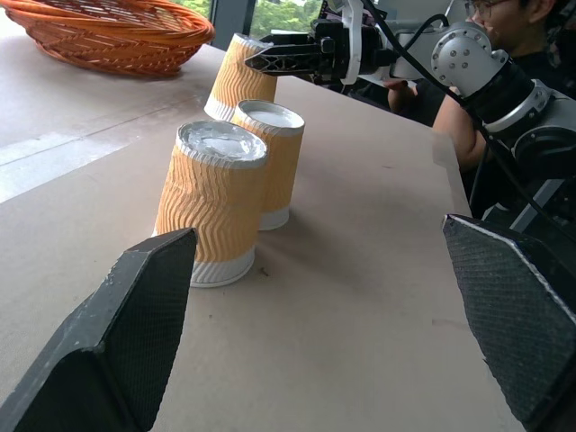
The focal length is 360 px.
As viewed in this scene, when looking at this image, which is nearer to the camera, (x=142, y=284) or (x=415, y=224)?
(x=142, y=284)

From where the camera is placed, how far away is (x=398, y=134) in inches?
24.31

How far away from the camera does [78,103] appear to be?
1.239 ft

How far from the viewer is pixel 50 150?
296 millimetres

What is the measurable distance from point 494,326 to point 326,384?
13.4 centimetres

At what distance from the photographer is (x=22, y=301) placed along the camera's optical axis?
0.591 ft

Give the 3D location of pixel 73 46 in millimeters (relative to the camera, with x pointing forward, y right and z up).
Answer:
(421, -257, 206)

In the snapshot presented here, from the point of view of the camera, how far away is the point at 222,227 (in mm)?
209

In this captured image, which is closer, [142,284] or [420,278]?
[142,284]

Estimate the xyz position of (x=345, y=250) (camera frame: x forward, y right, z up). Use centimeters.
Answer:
(29.8, 4.7, -2.7)

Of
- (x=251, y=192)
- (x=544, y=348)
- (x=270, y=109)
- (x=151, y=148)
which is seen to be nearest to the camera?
(x=544, y=348)

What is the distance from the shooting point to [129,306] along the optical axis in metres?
0.06

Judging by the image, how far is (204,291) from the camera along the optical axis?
22.1 centimetres

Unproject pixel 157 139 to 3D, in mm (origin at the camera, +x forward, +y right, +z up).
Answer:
(365, -134, 81)

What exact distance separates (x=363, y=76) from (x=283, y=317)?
27.5 cm

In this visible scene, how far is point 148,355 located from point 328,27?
318mm

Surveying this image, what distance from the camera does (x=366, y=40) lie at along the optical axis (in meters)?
0.32

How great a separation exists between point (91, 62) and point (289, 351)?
44.1cm

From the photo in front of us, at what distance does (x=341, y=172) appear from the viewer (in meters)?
0.42

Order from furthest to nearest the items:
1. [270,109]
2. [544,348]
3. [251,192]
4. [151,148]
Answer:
[151,148] > [270,109] > [251,192] > [544,348]

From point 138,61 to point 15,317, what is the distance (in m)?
0.39

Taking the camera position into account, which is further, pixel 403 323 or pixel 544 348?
pixel 403 323

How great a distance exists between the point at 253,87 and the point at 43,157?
20.1 cm
